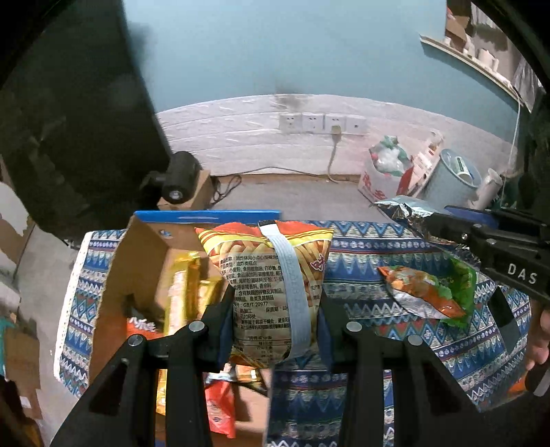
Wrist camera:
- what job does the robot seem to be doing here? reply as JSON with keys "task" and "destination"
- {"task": "packing snack bags", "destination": "cardboard box"}
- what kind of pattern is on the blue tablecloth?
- ornate floral/paisley print
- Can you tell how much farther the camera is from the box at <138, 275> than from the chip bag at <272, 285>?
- Around 18.7 cm deeper.
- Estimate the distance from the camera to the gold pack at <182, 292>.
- Estimated at 25.7 cm.
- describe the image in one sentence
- A black gripper holds a shiny orange and yellow snack bag near an open cardboard box of packets on a table with a patterned blue cloth, with another robot arm at the right.
